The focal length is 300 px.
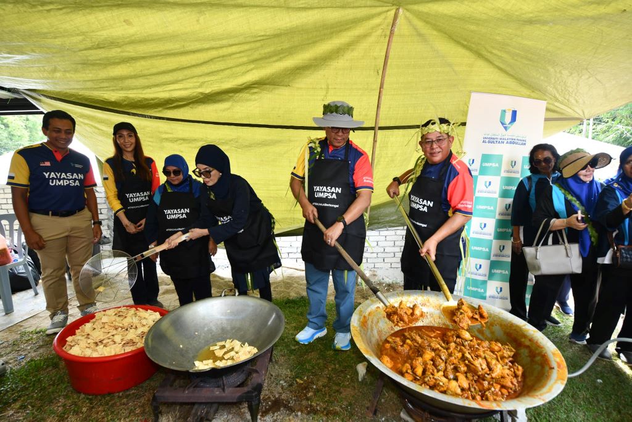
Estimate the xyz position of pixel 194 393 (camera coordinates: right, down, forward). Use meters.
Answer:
(-0.71, 1.06, 1.77)

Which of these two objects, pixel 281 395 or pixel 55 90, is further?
pixel 55 90

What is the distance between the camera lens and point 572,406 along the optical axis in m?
2.18

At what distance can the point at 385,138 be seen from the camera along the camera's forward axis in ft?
12.5

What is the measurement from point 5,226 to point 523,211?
6639 millimetres

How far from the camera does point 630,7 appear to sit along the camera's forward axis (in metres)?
1.95

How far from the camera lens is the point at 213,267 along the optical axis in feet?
9.73

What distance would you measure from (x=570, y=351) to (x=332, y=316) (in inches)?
88.3

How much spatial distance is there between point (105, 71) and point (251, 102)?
1329 millimetres

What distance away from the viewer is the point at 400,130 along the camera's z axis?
12.3ft

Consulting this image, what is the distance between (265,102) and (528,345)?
3.09 meters

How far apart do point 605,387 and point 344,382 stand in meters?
2.03

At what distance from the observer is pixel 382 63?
2863 mm

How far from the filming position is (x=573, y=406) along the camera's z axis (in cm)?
218

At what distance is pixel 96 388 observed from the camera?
215cm

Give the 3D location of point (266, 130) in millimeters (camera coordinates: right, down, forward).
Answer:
(-617, -997, 3773)

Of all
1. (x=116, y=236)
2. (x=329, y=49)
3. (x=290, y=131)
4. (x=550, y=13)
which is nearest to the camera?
(x=550, y=13)

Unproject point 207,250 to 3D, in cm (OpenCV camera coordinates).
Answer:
(-101, 37, 284)

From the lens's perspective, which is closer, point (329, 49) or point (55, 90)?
point (329, 49)

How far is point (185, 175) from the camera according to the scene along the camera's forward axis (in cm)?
273

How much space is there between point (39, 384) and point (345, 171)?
2.90 metres

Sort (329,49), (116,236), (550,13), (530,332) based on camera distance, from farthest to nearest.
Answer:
1. (116,236)
2. (329,49)
3. (550,13)
4. (530,332)

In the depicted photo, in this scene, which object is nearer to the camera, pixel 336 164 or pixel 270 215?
pixel 336 164
